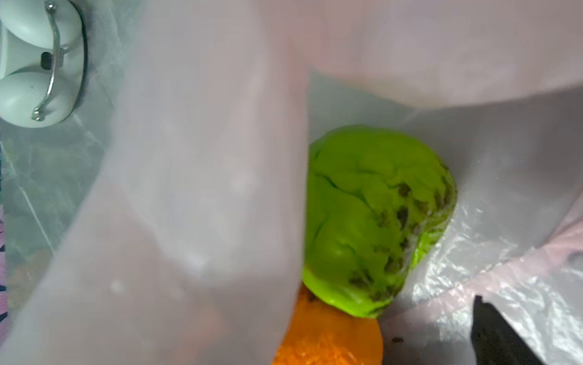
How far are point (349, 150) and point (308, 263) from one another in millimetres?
41

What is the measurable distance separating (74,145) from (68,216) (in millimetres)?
65

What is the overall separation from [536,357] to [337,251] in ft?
0.20

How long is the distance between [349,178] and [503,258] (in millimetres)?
83

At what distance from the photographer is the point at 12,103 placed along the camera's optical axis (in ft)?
0.99

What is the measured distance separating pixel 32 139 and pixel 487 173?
0.46m

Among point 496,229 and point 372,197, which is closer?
point 372,197

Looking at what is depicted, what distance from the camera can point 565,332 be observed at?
0.12 meters

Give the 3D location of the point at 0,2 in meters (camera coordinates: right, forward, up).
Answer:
(-0.222, 0.295, 0.136)

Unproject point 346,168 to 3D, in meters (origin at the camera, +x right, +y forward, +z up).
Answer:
(0.021, 0.114, 0.005)

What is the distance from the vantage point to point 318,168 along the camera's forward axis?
0.12 m

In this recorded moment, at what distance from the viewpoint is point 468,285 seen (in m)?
0.14

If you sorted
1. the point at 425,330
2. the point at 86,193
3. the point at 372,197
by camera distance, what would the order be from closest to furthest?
the point at 372,197, the point at 425,330, the point at 86,193

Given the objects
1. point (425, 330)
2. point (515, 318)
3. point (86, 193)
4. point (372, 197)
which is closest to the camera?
point (372, 197)

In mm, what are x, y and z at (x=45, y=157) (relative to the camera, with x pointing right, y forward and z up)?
(-245, 396, 29)

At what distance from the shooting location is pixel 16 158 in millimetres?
439

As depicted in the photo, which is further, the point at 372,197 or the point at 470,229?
the point at 470,229

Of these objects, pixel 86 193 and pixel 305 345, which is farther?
pixel 86 193

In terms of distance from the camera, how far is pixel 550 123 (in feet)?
0.36

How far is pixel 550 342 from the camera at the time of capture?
0.12 metres

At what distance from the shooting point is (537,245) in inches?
4.70

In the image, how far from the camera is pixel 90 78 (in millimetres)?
336

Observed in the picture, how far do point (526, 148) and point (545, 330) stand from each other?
7.4 centimetres
